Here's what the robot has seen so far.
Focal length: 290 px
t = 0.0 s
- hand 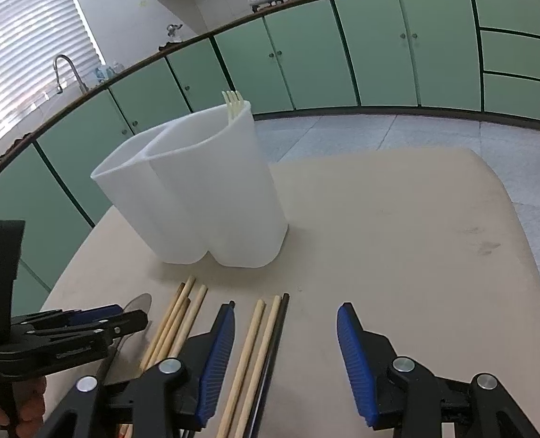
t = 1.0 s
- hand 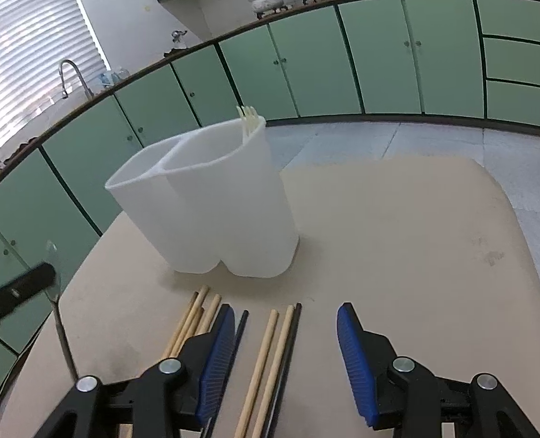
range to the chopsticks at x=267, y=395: 0.161 metres
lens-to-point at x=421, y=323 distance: 0.162 metres
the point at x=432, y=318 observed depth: 0.160 metres
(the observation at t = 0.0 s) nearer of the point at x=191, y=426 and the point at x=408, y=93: the point at x=191, y=426
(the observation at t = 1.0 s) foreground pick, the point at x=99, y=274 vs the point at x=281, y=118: the point at x=99, y=274
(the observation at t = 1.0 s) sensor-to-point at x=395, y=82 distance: 1.320 metres
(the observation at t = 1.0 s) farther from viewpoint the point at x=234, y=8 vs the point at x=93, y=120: the point at x=234, y=8
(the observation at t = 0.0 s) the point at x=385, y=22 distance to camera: 1.110 metres
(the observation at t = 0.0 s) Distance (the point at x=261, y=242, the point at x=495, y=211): 0.198 metres
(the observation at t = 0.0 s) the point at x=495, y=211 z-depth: 0.187 metres
